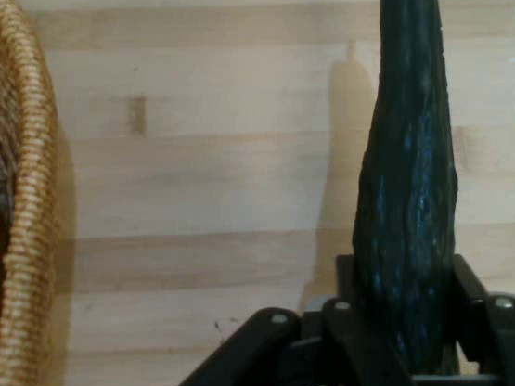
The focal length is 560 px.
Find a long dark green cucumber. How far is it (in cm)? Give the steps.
Location: (408, 199)
Endpoints: (361, 171), (454, 171)
Size in the image = 454 − 361 = 93 px
True size ≈ 2.7 cm
Distance from the camera = focal length × true size / size in the image = 560 × 2.7 / 93 = 16.3 cm
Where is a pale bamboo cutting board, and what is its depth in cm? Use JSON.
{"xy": [203, 152], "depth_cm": 26.8}
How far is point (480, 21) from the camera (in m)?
0.298
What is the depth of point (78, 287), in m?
0.245
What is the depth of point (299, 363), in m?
0.132
